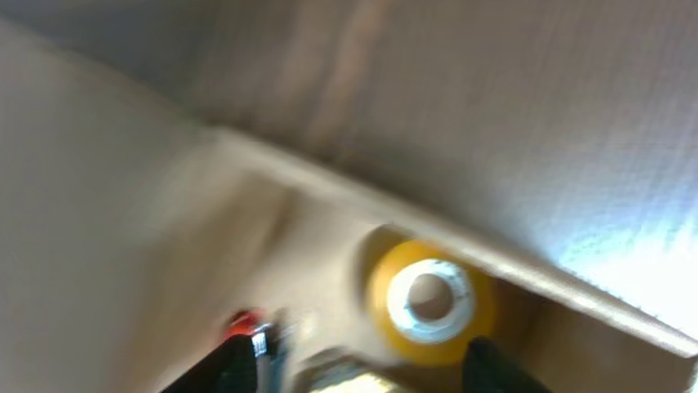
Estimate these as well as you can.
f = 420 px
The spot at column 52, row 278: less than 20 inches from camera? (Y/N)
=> Y.
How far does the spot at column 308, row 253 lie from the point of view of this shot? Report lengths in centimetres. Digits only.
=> 20.6
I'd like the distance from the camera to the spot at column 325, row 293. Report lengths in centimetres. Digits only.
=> 20.4
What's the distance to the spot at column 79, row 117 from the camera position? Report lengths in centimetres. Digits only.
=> 22.7
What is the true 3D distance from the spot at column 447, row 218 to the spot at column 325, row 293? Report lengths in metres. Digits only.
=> 0.069
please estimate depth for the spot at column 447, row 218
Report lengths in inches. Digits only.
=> 7.8
